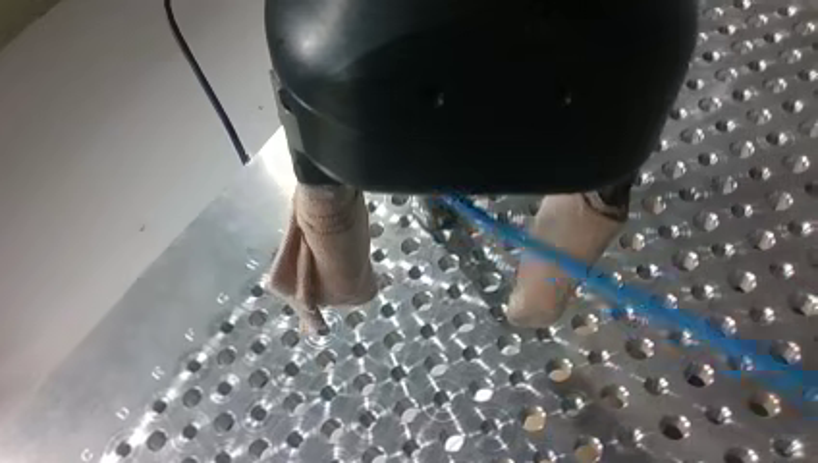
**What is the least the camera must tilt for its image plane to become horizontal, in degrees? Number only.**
39

